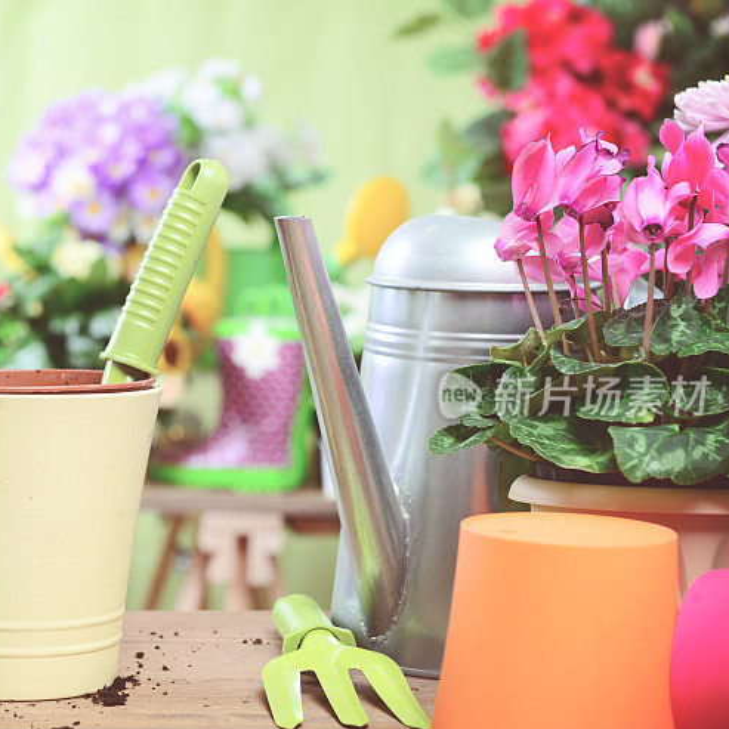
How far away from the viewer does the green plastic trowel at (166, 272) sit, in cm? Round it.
97 cm, roughly.
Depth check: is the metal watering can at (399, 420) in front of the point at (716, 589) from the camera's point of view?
no
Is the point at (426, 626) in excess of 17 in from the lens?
yes
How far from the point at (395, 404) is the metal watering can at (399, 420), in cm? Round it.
I get 1 cm.
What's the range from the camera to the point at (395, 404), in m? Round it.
Around 1.05 m.
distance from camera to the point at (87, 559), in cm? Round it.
95 cm, roughly.
